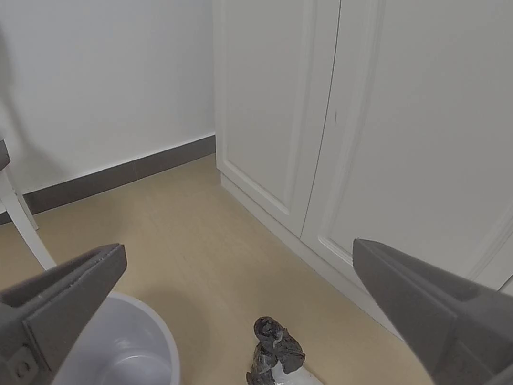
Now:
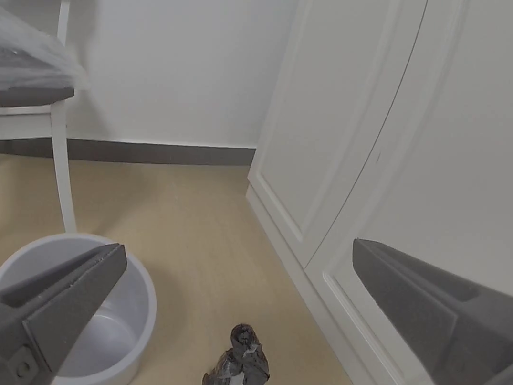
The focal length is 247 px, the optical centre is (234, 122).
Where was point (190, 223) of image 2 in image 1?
[177, 232]
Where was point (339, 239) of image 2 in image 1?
[322, 203]
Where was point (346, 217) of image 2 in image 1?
[322, 180]
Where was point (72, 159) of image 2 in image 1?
[38, 215]
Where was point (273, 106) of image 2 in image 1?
[217, 91]
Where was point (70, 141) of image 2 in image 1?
[31, 196]
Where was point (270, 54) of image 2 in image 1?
[200, 38]
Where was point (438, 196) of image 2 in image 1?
[404, 140]
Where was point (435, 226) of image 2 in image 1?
[410, 168]
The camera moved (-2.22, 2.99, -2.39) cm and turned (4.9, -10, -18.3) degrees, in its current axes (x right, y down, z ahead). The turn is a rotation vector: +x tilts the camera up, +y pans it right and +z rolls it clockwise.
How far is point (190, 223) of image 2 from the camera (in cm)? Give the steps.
Same point in image 1: (177, 232)
Lens distortion: too large to triangulate
Estimated depth ≈ 73.4 cm
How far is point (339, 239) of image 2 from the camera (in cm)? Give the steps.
Same point in image 1: (322, 203)
Lens distortion: too large to triangulate
Estimated depth ≈ 46.8 cm
